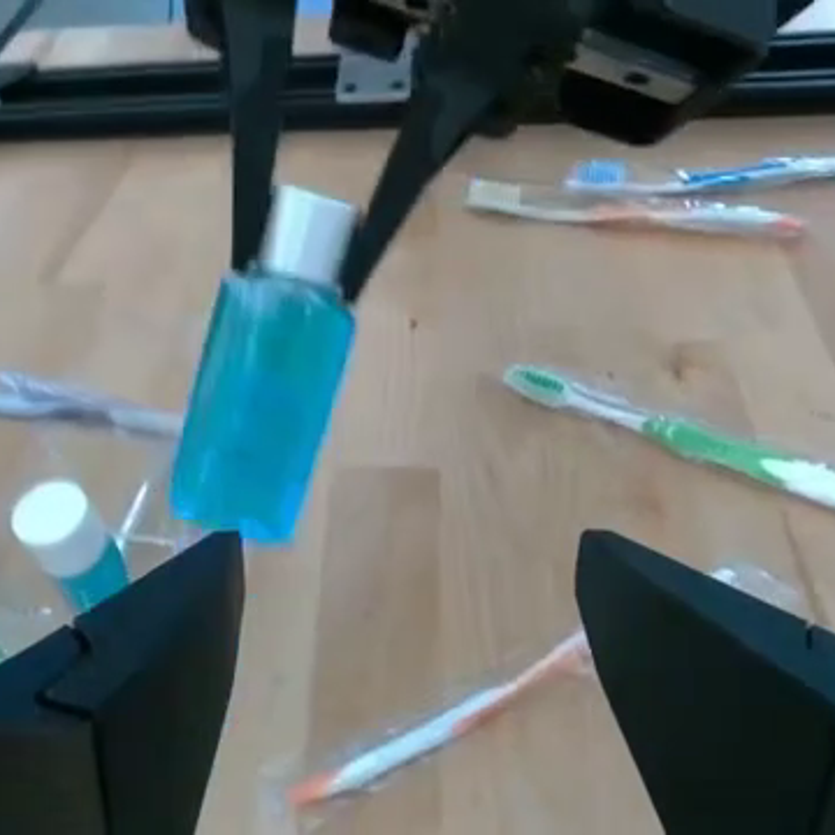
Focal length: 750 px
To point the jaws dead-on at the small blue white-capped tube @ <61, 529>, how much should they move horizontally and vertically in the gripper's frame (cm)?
Left by 9.0 centimetres; down by 4.6 centimetres.
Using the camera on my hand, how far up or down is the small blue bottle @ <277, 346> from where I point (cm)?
Up by 1.2 centimetres.
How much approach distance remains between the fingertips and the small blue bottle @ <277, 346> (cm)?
7.8 centimetres.
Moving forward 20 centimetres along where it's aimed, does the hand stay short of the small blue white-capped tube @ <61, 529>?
No.
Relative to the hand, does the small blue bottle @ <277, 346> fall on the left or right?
Left.
